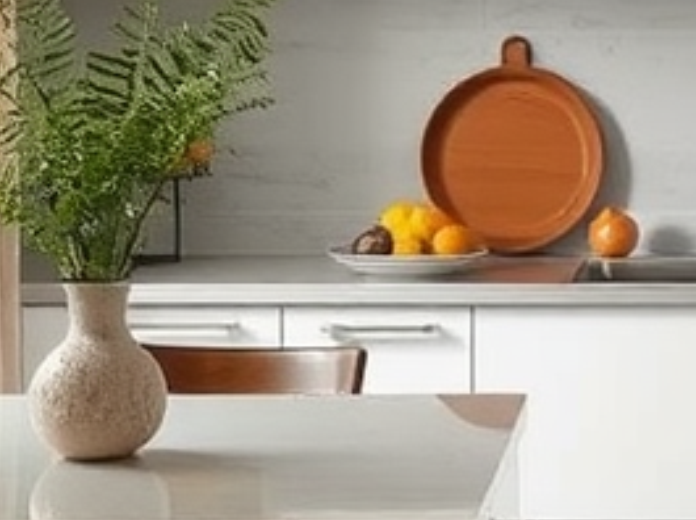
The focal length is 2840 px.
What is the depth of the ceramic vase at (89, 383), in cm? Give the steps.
Edges: (97, 284), (97, 463)
True span ≈ 20.6 cm
Span in the image = 463 − 284 = 179 px
Depth = focal length × true span ÷ span in the image = 2840 × 20.6 ÷ 179 = 326.8 cm
